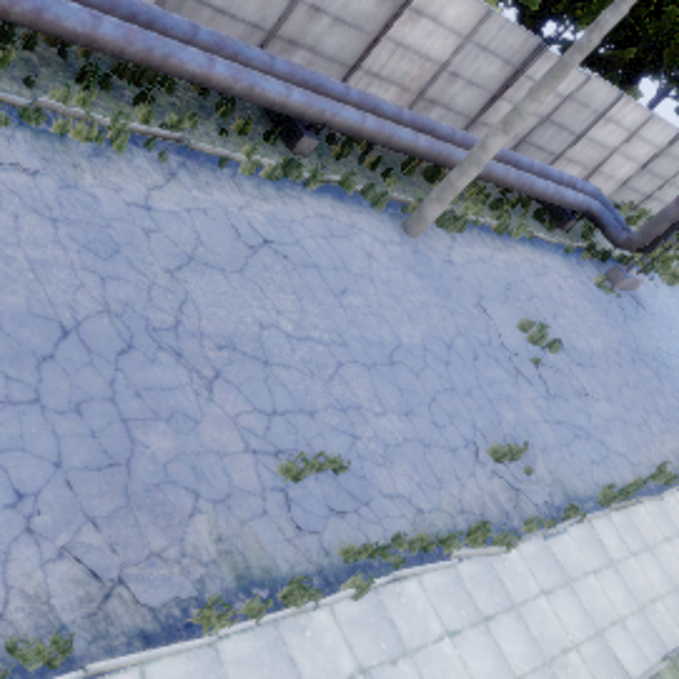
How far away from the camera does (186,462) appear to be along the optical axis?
10323 millimetres

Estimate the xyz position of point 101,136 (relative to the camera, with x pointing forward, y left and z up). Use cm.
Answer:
(1371, 391, 321)

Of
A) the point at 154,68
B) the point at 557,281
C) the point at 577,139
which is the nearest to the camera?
the point at 154,68

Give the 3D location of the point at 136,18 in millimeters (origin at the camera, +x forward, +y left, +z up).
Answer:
(15029, 3586, 5500)

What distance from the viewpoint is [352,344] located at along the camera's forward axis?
14.8m

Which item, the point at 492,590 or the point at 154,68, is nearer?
the point at 492,590

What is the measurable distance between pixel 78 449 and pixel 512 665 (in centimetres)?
726

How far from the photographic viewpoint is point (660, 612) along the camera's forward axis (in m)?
15.8

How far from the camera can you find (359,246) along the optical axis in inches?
692

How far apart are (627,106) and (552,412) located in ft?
51.9

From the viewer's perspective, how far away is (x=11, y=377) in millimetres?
9461

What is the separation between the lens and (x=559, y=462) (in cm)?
1718

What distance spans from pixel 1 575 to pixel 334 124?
13.0 metres

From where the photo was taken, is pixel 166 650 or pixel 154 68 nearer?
pixel 166 650

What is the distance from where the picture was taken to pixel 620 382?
22683 mm

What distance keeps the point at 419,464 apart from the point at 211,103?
29.0ft

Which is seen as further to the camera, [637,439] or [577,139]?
[577,139]

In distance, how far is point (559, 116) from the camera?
2833 centimetres

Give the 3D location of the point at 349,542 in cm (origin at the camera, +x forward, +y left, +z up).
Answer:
(1129, -15, -298)

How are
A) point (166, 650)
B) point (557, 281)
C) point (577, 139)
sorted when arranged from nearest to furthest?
point (166, 650)
point (557, 281)
point (577, 139)

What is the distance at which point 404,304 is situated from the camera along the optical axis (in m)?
17.2

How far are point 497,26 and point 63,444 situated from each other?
60.4 ft

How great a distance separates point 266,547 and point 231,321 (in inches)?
162
